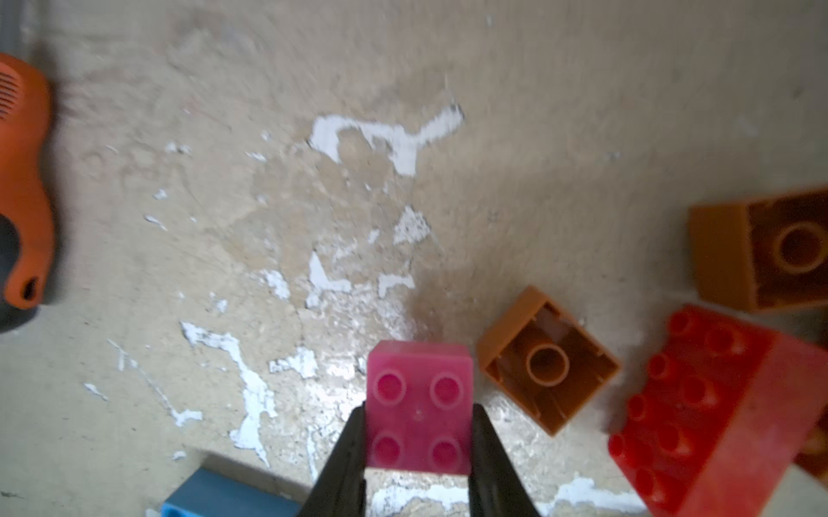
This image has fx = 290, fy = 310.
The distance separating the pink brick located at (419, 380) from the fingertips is 0.021 m.
